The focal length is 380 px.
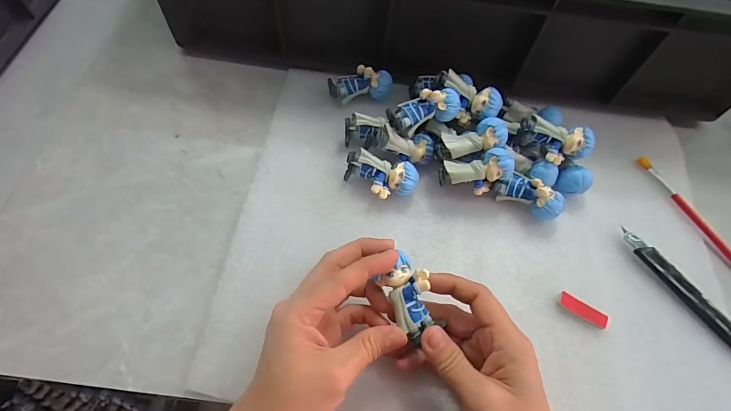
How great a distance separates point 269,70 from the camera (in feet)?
1.306

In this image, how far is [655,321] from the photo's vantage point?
295mm

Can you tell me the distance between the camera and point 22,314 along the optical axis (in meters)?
0.273

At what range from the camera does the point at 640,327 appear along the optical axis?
0.963 ft

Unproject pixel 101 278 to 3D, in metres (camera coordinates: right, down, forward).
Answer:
(-0.203, 0.056, 0.291)

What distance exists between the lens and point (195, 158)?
1.144 feet

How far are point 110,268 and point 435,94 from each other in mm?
294

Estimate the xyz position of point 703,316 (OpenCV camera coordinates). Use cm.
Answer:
(26.5, 8.7, 29.7)

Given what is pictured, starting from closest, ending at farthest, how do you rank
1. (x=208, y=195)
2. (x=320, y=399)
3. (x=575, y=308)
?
(x=320, y=399)
(x=575, y=308)
(x=208, y=195)

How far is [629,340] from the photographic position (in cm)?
28.9

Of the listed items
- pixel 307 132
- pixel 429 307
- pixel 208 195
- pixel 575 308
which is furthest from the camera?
pixel 307 132

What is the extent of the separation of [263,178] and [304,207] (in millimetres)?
46

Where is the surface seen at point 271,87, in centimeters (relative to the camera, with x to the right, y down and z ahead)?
(-9.8, -12.3, 39.3)

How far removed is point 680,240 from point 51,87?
612 mm

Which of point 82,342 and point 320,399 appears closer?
point 320,399

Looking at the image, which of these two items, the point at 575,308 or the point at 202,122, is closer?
the point at 575,308

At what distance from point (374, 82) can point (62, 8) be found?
1.231ft

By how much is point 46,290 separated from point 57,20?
323 mm

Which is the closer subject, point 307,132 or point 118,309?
point 118,309

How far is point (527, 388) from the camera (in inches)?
8.51

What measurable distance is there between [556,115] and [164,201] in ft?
1.214

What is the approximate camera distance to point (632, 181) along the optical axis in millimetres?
358

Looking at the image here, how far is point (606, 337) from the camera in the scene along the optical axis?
287 mm
